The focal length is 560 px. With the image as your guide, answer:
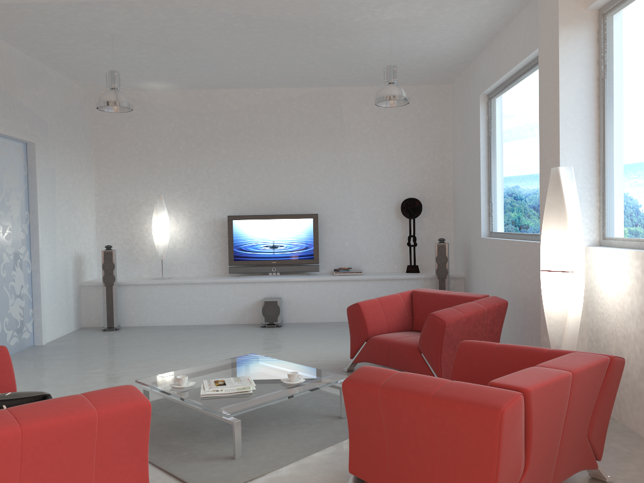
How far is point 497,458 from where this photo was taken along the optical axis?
7.16 feet

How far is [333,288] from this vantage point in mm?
8024

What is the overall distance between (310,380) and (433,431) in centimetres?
170

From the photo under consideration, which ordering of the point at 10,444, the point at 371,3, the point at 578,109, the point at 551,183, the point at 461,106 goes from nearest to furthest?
the point at 10,444 → the point at 551,183 → the point at 578,109 → the point at 371,3 → the point at 461,106

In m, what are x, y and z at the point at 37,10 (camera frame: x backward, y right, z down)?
(-5.30, -2.70, -2.20)

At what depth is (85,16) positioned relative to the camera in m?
5.47

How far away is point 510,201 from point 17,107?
18.9 feet

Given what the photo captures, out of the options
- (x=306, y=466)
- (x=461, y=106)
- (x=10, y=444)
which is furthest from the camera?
(x=461, y=106)

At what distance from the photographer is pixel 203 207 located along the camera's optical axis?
8574 millimetres

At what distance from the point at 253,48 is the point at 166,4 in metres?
1.50

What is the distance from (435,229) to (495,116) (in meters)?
2.24

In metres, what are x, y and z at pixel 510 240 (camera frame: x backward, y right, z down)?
(-6.02, 2.03, -0.01)

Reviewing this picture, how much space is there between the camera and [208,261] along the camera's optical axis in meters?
8.61

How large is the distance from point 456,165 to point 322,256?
2434mm

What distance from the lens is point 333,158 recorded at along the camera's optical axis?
856 centimetres

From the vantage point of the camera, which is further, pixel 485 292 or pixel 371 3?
pixel 485 292

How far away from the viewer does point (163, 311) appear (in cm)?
803

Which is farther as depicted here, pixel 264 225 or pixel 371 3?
pixel 264 225

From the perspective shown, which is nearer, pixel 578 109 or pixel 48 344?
pixel 578 109

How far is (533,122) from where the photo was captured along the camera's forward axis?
5638 mm

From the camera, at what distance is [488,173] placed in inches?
279

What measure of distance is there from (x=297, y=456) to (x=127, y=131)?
6.59 meters

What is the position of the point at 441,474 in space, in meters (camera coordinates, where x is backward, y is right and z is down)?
(-2.41, 0.51, 1.01)
